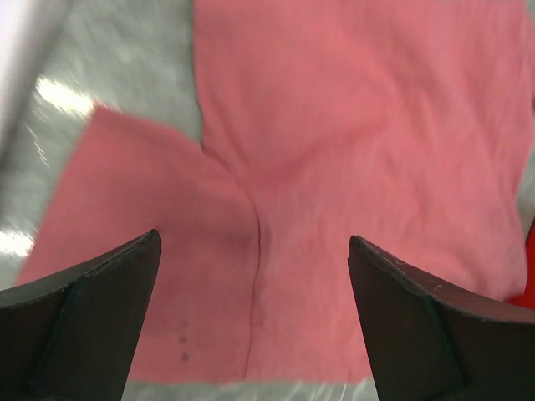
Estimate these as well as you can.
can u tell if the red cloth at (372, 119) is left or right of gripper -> right
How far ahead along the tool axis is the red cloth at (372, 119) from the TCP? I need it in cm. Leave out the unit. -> 18.7
